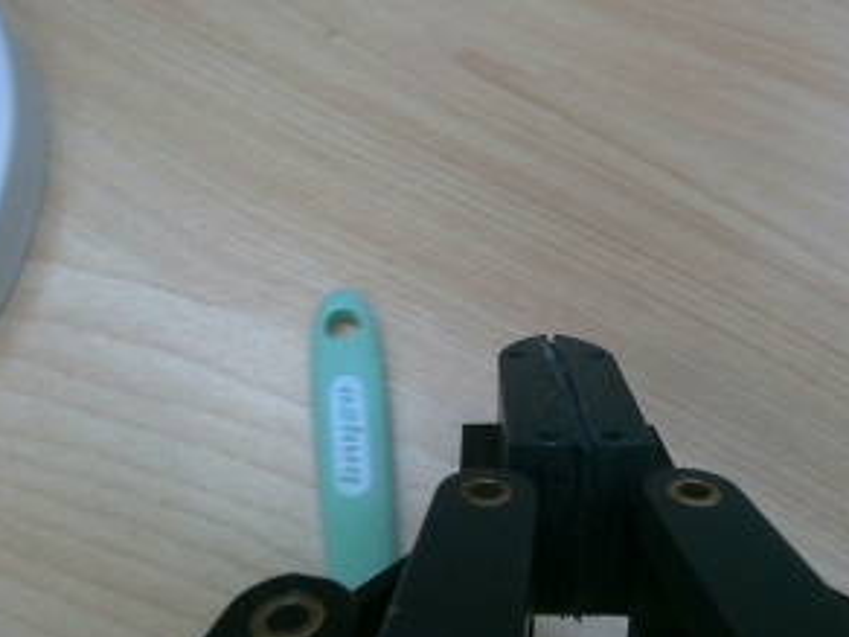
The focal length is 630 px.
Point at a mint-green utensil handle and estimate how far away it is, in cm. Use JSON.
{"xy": [350, 370], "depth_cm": 13.4}
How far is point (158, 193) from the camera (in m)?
0.151
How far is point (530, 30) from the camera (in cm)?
17.8
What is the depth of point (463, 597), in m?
0.056
